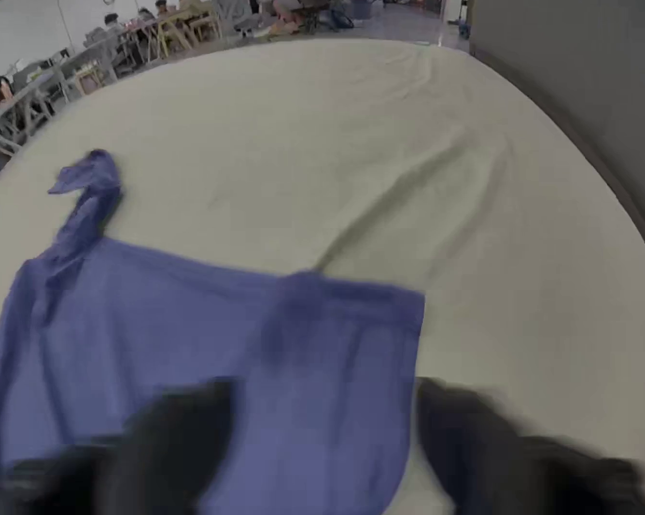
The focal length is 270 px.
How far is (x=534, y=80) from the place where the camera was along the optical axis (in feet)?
1.49

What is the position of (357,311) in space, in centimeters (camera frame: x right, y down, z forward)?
(2.7, 4.2, 20.8)

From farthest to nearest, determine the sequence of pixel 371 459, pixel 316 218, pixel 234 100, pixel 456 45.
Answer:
1. pixel 456 45
2. pixel 234 100
3. pixel 316 218
4. pixel 371 459

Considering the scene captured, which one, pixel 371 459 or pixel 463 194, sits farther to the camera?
pixel 463 194

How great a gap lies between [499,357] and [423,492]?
11.7 centimetres

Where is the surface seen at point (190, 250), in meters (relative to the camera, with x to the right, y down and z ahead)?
(-0.130, -0.007, 0.251)

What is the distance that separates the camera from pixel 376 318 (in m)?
0.20

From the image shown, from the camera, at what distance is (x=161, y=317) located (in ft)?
0.69

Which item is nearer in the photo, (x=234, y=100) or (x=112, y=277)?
(x=112, y=277)

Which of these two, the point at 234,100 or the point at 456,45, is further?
the point at 456,45

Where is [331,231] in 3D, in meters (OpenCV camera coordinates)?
(0.008, -0.025, 0.256)

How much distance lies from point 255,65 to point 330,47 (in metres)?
0.27

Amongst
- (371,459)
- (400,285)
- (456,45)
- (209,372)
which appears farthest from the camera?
(456,45)

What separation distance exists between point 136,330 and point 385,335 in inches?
8.39

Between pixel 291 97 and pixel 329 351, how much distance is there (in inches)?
17.67

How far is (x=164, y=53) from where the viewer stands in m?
3.07

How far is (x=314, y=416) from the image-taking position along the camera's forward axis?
0.16m

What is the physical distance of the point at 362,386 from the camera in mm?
175

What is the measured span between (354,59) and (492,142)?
462 millimetres

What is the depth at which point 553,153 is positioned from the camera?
0.34 metres

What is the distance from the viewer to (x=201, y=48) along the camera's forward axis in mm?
3092

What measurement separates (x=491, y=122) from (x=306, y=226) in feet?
1.31

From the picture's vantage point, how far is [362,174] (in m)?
0.30
